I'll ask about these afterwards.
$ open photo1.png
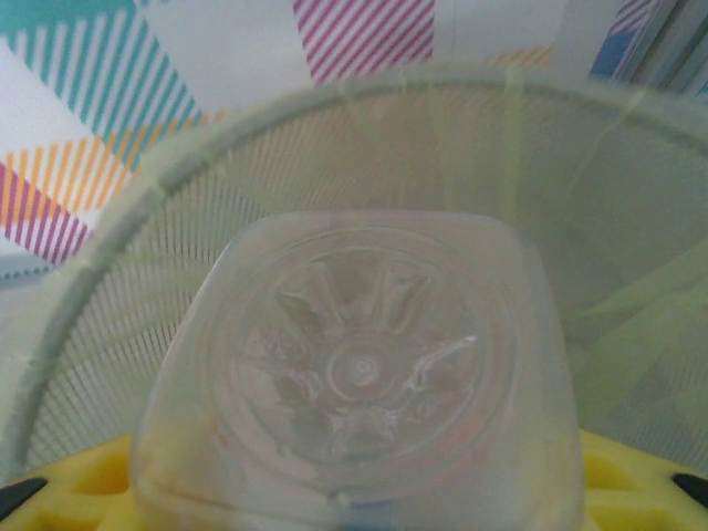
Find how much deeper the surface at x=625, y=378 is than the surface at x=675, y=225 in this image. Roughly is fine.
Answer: roughly 7 centimeters
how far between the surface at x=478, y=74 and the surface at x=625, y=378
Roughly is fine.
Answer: roughly 18 centimeters
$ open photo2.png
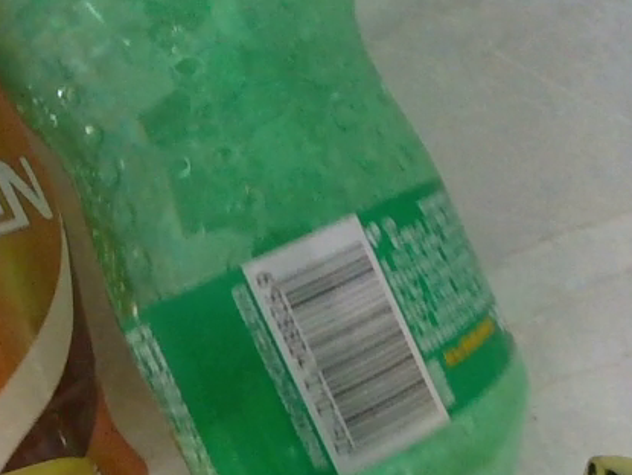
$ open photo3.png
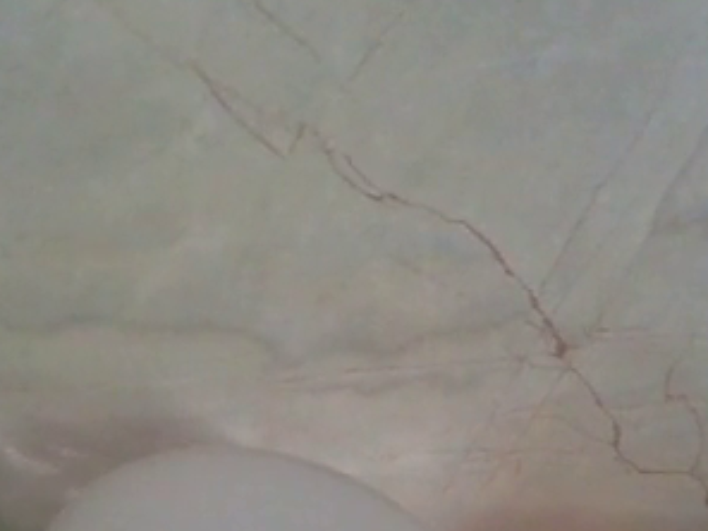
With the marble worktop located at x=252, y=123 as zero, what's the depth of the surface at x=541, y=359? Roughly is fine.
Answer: roughly 3 centimeters
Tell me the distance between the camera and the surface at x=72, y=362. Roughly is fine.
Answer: roughly 9 centimeters
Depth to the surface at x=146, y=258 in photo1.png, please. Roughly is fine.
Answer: roughly 16 centimeters
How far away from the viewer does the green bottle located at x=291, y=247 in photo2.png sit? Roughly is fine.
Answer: roughly 8 centimeters
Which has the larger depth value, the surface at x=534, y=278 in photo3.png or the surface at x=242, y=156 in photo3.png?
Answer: the surface at x=534, y=278 in photo3.png
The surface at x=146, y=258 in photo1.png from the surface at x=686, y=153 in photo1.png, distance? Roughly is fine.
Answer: roughly 19 centimeters
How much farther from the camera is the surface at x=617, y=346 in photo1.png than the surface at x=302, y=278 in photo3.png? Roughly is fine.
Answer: 13 centimeters
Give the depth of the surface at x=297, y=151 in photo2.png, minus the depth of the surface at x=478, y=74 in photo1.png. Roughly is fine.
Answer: -8 centimeters
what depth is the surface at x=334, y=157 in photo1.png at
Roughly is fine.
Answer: roughly 19 centimeters
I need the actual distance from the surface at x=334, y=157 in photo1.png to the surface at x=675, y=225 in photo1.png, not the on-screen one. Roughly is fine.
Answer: roughly 13 centimeters
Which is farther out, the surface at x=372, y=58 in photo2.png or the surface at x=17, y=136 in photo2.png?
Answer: the surface at x=372, y=58 in photo2.png
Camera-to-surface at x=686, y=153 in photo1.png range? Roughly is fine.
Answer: roughly 15 centimeters
